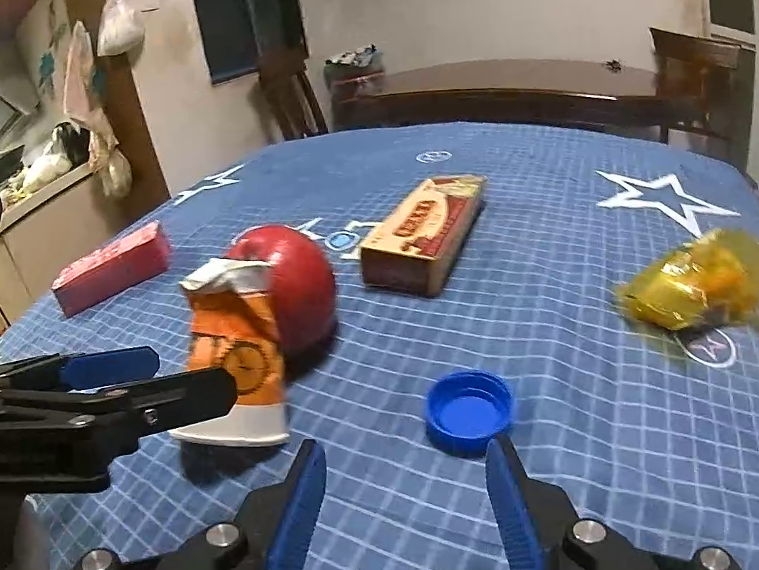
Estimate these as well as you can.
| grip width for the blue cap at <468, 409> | 39 mm |
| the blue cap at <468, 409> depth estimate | 198 mm |
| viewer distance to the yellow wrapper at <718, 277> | 195 mm |
